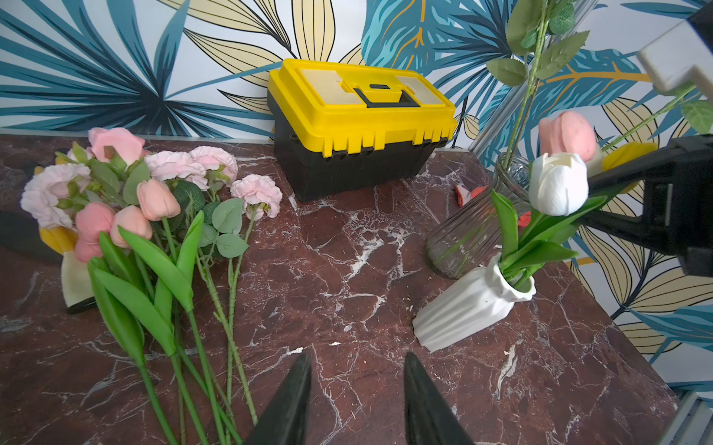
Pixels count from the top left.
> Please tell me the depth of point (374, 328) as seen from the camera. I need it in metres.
About 0.379 m.
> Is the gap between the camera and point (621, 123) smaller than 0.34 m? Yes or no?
No.
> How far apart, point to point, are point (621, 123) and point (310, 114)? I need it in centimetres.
About 71.8 cm.
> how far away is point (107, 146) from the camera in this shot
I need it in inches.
About 12.0 in.
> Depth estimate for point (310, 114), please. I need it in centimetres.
About 35.8 cm.
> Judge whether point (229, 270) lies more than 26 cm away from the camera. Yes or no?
Yes.
